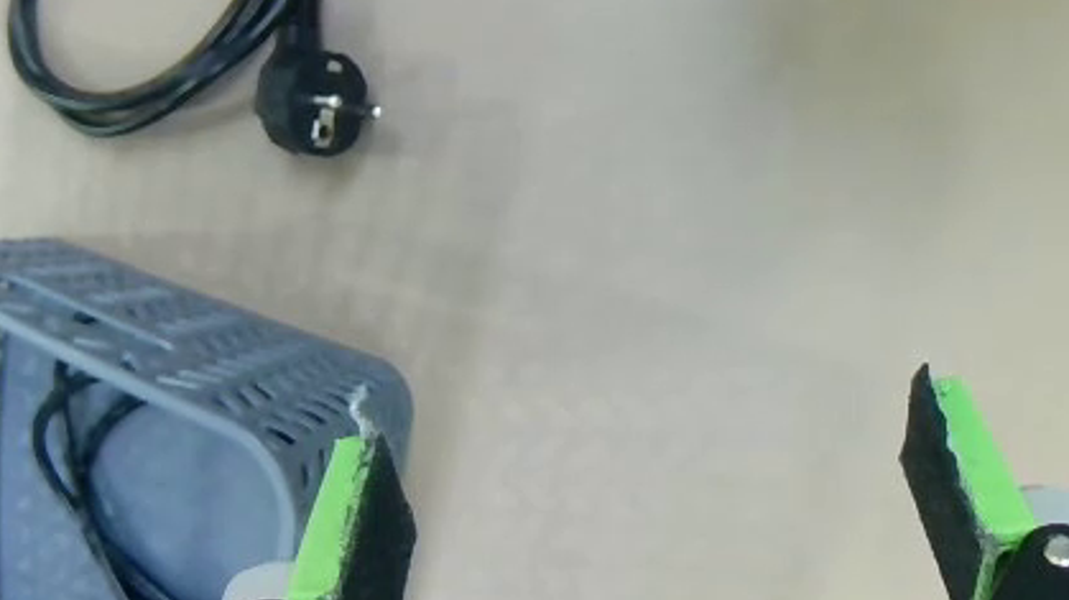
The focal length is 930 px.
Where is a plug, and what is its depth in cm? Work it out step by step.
Position in the image: (312, 103)
Edge pixels: (298, 152), (334, 53)
Size in the image = sqrt((334 - 298)^2 + (152 - 53)^2) = 105 px
Actual size: about 3.7 cm
Depth = focal length * actual size / size in the image = 930 * 3.7 / 105 = 32.8 cm
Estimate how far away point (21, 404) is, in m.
0.344
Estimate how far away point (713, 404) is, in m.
0.330
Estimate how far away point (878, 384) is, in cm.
32.7
